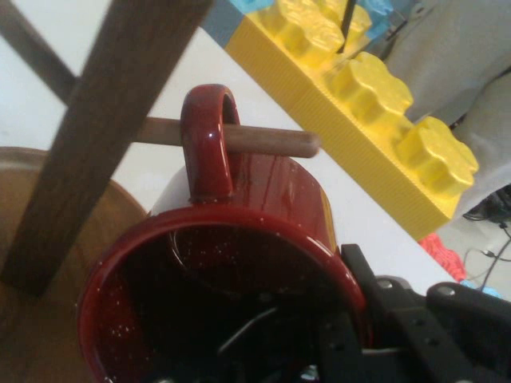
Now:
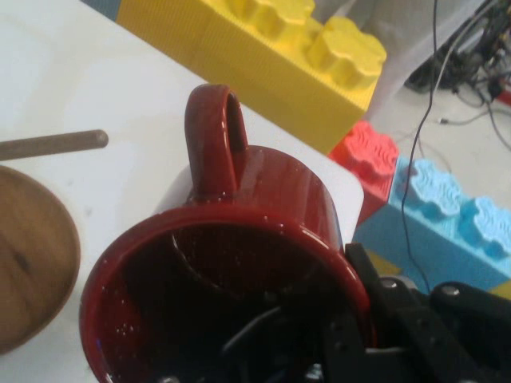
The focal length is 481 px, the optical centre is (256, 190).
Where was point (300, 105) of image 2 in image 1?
[378, 197]
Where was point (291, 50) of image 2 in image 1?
[381, 139]
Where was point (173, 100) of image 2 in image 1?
hidden
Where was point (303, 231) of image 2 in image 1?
moved
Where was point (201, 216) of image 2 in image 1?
moved
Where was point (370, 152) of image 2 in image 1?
hidden
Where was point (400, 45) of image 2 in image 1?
[489, 161]
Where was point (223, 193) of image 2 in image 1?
moved
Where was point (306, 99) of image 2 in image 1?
[386, 192]
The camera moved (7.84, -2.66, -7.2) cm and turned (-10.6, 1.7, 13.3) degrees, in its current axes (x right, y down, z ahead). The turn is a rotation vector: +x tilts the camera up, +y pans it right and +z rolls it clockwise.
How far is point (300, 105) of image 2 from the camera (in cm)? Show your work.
Match in image 1: (378, 197)
Lens distortion: small
Without the rotation = (378, 197) rotated by (10.6, -1.7, -13.3) degrees = (353, 81)
Parallax in x = 353 - 300 = 53 px
Pixels from centre = 353 - 256 = 97 px
Depth = (focal length * move right - pixels from centre * move ahead) / parallax = (481 * 7.84 - 97 * (-7.2)) / 53 = (3771.04 - (-698.4)) / 53 = 4469.44 / 53 = 84.3 cm
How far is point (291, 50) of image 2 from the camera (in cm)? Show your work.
Match in image 1: (381, 139)
Lens distortion: small
Without the rotation = (381, 139) rotated by (10.6, -1.7, -13.3) degrees = (345, 20)
Parallax in x = 345 - 291 = 54 px
Pixels from centre = 345 - 256 = 89 px
Depth = (focal length * move right - pixels from centre * move ahead) / parallax = (481 * 7.84 - 89 * (-7.2)) / 54 = (3771.04 - (-640.8)) / 54 = 4411.84 / 54 = 81.7 cm
